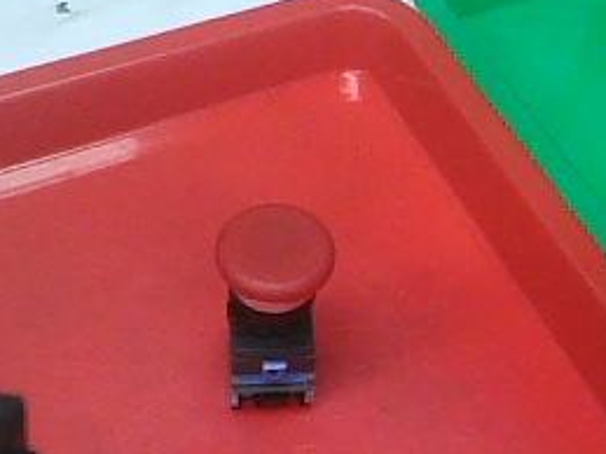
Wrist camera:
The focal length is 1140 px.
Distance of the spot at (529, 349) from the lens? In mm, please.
430 millimeters.
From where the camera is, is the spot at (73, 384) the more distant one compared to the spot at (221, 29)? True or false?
False.
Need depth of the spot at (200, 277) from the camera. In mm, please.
445 millimeters.
